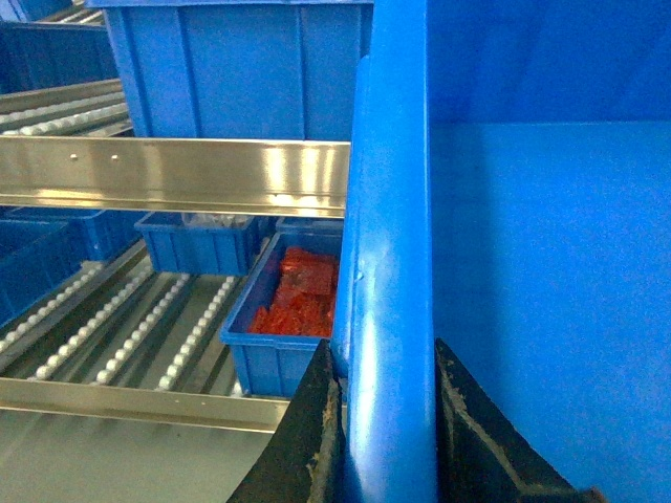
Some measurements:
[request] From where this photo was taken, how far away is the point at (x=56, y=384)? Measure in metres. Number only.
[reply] 0.856
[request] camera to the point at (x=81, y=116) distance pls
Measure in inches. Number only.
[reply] 31.8
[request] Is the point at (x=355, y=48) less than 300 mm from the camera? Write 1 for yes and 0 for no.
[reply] 0
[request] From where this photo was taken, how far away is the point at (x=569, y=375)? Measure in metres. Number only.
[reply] 0.222
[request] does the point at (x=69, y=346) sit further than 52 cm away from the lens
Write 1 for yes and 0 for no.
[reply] 1
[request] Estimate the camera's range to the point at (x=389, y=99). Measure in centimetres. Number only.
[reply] 10.3
